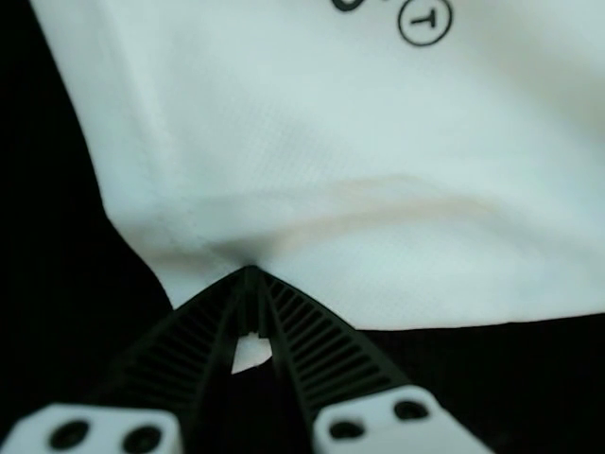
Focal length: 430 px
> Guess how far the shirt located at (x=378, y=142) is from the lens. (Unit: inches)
5.2in
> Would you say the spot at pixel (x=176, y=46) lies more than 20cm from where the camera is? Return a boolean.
False
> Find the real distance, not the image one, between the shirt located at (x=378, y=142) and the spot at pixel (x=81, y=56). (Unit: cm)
9.2cm
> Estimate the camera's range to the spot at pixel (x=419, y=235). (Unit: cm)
14.1cm
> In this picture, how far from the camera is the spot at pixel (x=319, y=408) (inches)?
3.5in
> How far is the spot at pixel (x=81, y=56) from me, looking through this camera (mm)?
126mm
